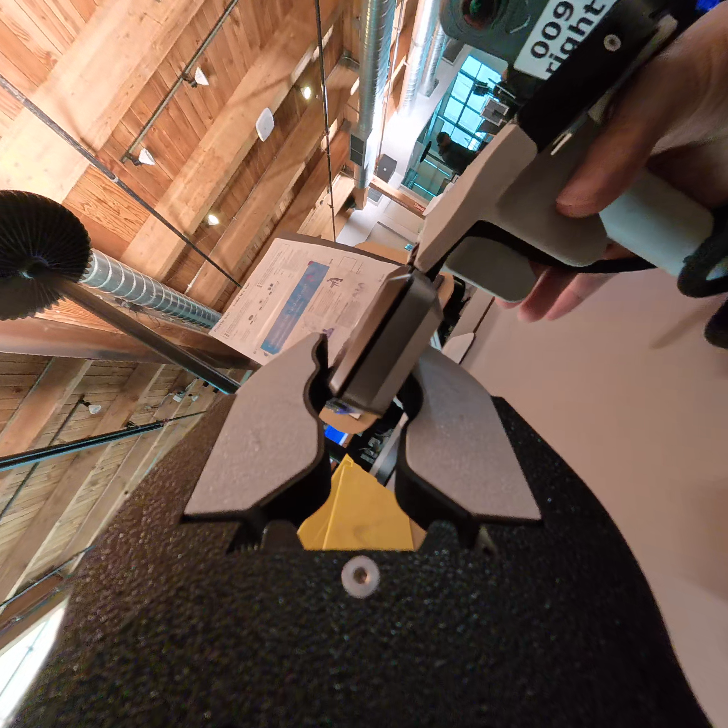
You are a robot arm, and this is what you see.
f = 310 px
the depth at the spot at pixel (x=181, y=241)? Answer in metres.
3.187m.
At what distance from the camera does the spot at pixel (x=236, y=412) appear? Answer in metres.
0.086m.
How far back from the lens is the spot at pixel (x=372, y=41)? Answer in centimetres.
364.8cm.
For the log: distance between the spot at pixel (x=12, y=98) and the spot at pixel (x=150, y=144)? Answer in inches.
39.8in.
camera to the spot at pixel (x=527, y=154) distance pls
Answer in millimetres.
108mm.
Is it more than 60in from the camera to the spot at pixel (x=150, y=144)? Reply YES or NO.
YES.
